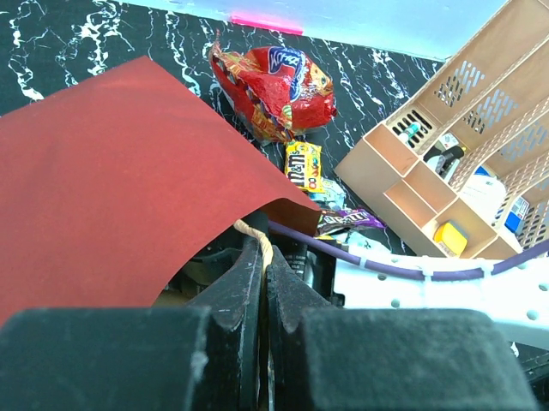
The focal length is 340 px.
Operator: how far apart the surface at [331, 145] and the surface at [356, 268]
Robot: 36.5 centimeters.
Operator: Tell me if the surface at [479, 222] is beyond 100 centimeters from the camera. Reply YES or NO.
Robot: NO.
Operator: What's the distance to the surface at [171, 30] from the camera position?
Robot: 58.8 centimeters.
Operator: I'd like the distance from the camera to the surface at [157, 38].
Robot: 56.7 centimeters.
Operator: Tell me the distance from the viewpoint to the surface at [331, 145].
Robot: 58.9 centimeters.
